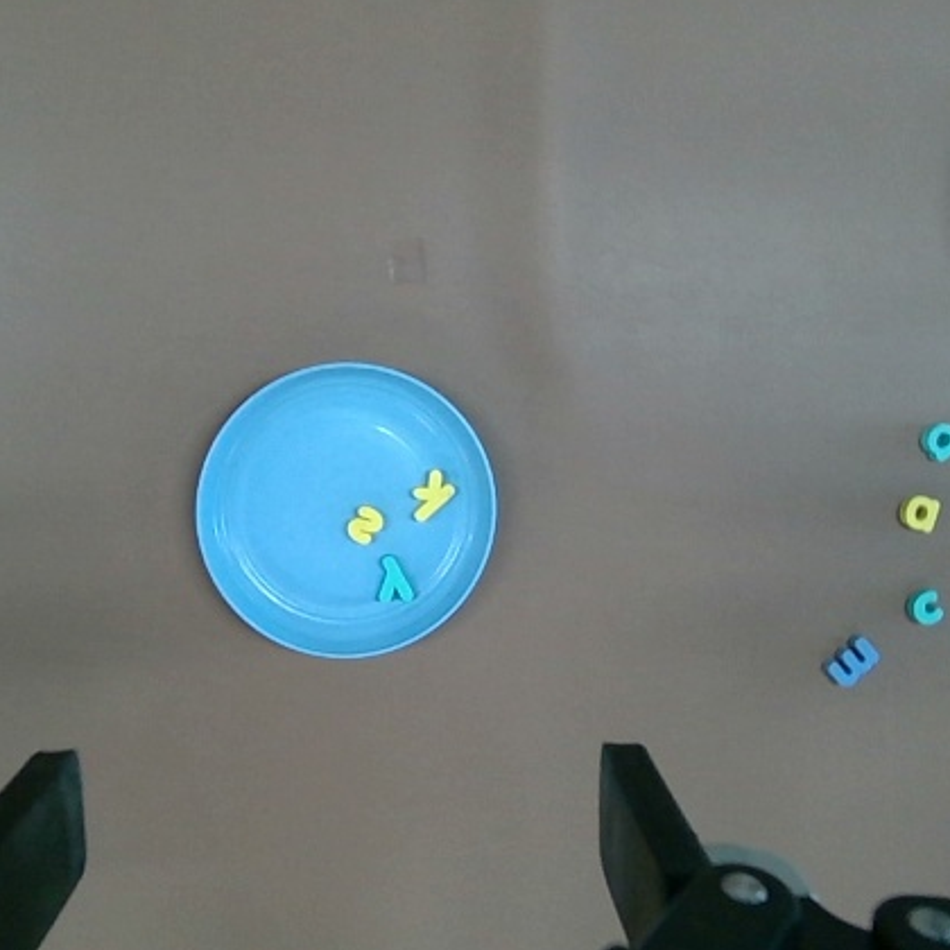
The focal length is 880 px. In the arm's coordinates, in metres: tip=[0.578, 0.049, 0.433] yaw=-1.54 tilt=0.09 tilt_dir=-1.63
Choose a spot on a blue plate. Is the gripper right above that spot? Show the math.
Blue plate: at (335, 439)
Where the gripper would land: (329, 464)
Gap right in the image ≈ 0.005 m
Gap up in the image ≈ 0.017 m
Image right, in the arm's axes = (cos(yaw), sin(yaw)) = (cos(-1.54), sin(-1.54)) = (0.031, -1.000)
Image up, in the arm's axes = (-sin(yaw), cos(yaw)) = (1.000, 0.031)
Move = gap right · image right + gap up · image up = 0.005 · (0.031, -1.000) + 0.017 · (1.000, 0.031) = (0.017, -0.004) m
Goal = tip + move = (0.578, 0.049) + (0.017, -0.004) = (0.595, 0.045) m
Distance to move = √(0.017² + (-0.004)²) = 0.017 m
Lined up (within 0.02 m)? 0.017 < 0.02, so yes
